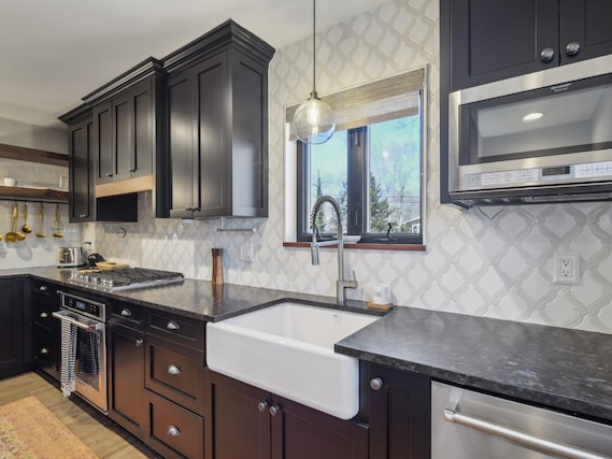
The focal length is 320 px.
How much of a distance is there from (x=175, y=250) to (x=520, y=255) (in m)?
2.48

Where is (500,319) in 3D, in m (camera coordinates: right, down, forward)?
(0.84, 0.39, 1.35)

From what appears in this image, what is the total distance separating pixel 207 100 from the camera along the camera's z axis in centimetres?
208

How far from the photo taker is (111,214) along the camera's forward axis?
10.00ft

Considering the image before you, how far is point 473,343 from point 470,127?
0.74 metres

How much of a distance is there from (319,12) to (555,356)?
1.92 meters

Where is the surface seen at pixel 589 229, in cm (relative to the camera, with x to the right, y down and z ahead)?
(109, 0, 119)

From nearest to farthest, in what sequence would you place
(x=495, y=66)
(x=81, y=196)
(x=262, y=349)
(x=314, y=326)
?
(x=495, y=66) < (x=262, y=349) < (x=314, y=326) < (x=81, y=196)

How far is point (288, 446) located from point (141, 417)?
1133 mm

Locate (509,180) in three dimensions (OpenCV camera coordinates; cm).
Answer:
(65, -16, 100)

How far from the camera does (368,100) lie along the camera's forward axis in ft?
5.72

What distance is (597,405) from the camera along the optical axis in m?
0.69

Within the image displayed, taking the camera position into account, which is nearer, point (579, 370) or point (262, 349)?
point (579, 370)

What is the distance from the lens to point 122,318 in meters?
2.01

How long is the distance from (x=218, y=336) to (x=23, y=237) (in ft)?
10.6

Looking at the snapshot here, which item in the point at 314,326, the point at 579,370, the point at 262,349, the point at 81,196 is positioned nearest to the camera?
the point at 579,370

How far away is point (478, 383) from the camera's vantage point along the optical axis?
82 centimetres

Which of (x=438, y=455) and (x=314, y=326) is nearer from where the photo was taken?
(x=438, y=455)

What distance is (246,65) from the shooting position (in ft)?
6.66

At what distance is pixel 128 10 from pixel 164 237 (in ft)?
5.53

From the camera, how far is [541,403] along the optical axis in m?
0.76

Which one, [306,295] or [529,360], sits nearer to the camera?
[529,360]

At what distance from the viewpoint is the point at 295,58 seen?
2.06m
